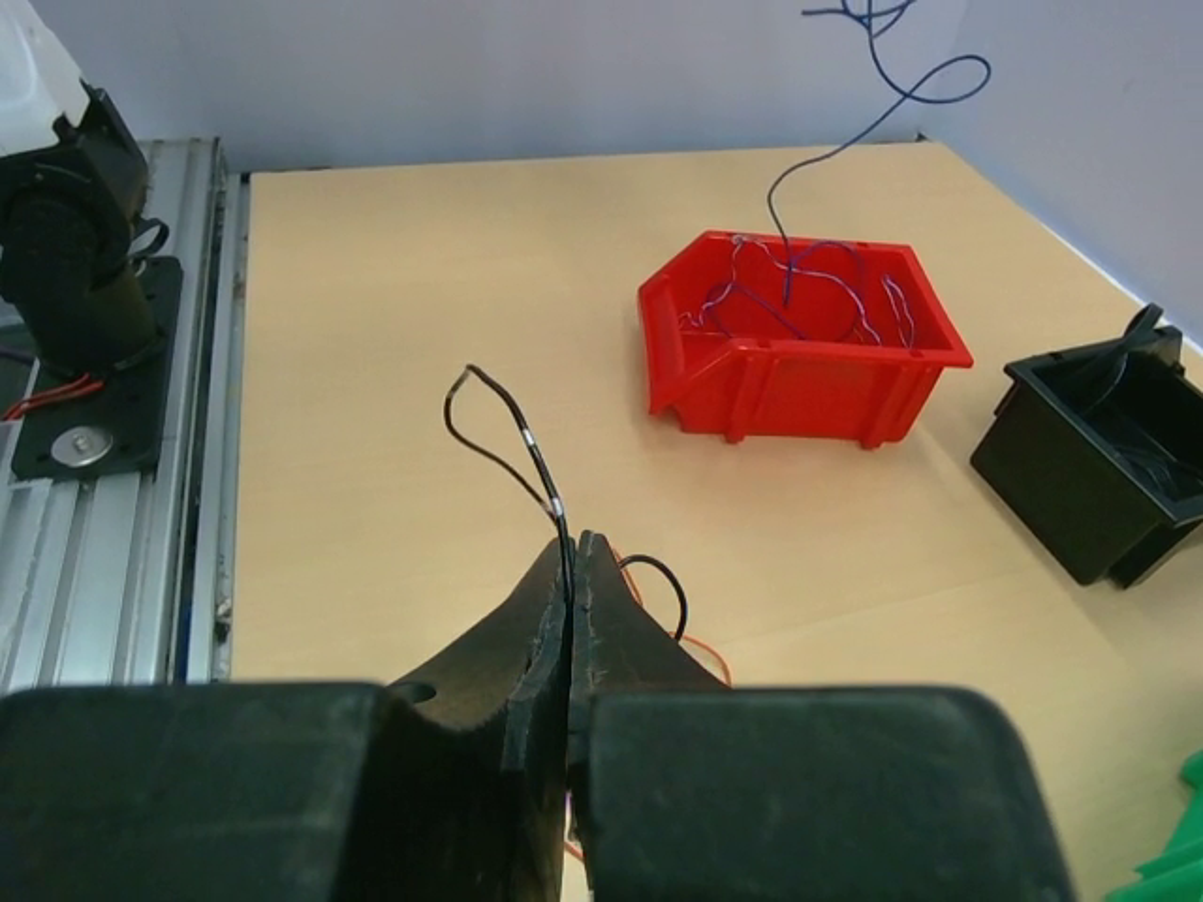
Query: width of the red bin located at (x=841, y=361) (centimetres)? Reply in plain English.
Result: About 12.8 centimetres, judging by the image.
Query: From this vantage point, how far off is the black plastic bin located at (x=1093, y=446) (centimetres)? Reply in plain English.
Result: The depth is 37.9 centimetres.
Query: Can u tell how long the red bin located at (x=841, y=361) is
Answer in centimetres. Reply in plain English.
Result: It measures roughly 18.8 centimetres.
